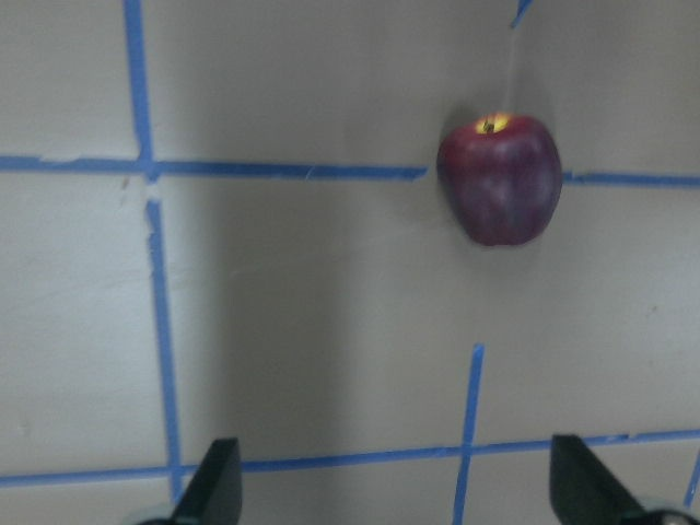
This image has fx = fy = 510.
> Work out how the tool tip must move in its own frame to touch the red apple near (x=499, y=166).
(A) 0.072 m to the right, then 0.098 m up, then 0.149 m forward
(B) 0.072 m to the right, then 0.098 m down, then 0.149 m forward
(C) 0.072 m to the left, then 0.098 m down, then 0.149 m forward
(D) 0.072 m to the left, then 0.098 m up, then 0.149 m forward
A
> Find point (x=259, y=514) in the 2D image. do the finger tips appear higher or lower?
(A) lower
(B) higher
B
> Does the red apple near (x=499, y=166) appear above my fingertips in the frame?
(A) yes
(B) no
A
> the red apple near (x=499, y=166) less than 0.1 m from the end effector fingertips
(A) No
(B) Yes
A
